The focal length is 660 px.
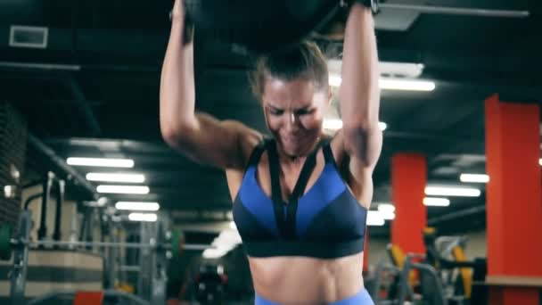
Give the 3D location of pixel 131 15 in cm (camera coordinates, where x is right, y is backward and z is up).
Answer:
(-129, -613, 126)

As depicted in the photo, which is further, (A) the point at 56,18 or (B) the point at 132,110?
(B) the point at 132,110

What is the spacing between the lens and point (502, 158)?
6957mm

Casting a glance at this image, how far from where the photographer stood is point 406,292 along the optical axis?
20.7 ft

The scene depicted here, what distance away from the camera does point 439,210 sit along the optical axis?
17.7 meters

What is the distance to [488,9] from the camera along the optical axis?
5.41 meters

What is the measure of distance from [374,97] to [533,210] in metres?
6.29

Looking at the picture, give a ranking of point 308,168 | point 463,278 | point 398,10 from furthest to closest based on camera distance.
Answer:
point 463,278 → point 398,10 → point 308,168

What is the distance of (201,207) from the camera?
17.9 metres

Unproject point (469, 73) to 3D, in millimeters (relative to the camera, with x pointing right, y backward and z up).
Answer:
(1960, -6566, 780)

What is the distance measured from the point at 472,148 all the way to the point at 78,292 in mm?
7811

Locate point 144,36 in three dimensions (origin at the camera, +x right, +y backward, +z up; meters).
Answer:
(-1.17, -6.16, 1.08)

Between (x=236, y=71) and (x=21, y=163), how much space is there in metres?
3.44

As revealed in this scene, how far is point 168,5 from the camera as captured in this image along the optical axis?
5.89 m

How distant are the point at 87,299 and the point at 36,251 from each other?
2852 millimetres

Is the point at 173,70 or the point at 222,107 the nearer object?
the point at 173,70

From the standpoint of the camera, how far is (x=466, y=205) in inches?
663

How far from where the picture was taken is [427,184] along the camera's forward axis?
538 inches

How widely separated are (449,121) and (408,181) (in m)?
1.47

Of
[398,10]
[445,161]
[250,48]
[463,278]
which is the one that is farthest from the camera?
[445,161]

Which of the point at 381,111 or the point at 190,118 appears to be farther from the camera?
the point at 381,111

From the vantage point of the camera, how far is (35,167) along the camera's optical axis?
1154cm

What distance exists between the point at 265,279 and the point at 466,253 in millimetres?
19724
